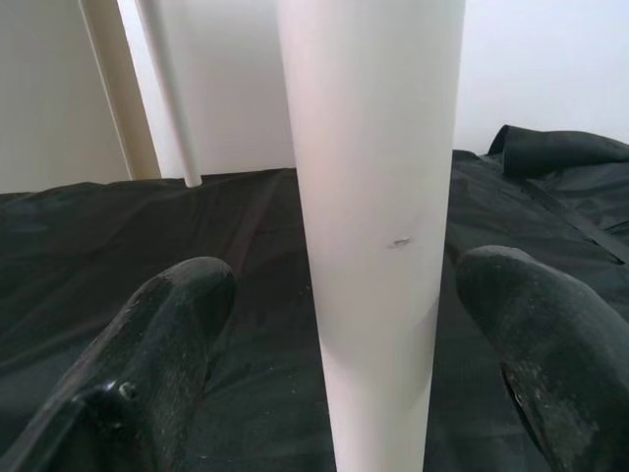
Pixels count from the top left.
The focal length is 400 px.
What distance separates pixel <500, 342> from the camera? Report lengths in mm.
81 millimeters

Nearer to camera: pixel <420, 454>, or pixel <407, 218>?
pixel <407, 218>

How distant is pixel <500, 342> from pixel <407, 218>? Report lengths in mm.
32 millimeters

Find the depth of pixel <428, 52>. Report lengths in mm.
65 millimeters

